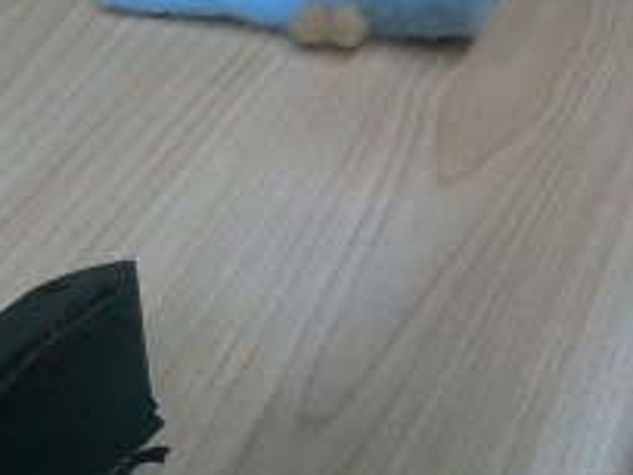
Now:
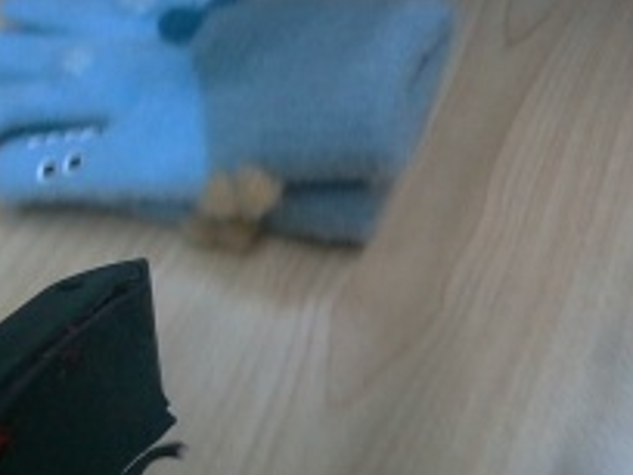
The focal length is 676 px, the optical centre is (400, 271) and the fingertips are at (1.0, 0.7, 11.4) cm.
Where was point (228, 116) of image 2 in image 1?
out of view
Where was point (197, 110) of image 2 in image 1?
out of view
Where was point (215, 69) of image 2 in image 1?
out of view
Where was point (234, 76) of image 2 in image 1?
out of view
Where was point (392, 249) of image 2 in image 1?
[498, 54]
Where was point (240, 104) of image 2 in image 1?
out of view
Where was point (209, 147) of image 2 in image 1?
out of view
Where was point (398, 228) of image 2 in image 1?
[503, 38]
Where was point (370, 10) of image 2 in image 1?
out of view
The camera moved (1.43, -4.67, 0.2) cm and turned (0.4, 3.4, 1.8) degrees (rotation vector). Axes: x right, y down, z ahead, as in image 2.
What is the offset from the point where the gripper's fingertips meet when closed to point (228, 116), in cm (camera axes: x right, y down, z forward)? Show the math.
In image 1: out of view, so can't triangulate
Depth by eye ≈ 15.8 cm
Right of the camera = (x − centre x) × depth / focal length = (228 − 400) × 15.8 / 676 = -4.0 cm
Down from the camera = (y − centre y) × depth / focal length = (116 − 271) × 15.8 / 676 = -3.6 cm
From the fingertips = (right, down, depth) − fingertips = (-4.0, -3.6, 15.8) − (1.0, 0.7, 11.4) = (-5.0, -4.3, 4.4) cm
Is that point where the fingertips would close? no
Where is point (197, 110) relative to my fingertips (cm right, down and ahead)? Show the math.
In image 1: out of view, so can't triangulate
Depth by eye ≈ 16.5 cm
Right of the camera = (x − centre x) × depth / focal length = (197 − 400) × 16.5 / 676 = -5.0 cm
Down from the camera = (y − centre y) × depth / focal length = (110 − 271) × 16.5 / 676 = -3.9 cm
From the fingertips = (right, down, depth) − fingertips = (-5.0, -3.9, 16.5) − (1.0, 0.7, 11.4) = (-6.0, -4.6, 5.1) cm
Is that point where the fingertips would close? no
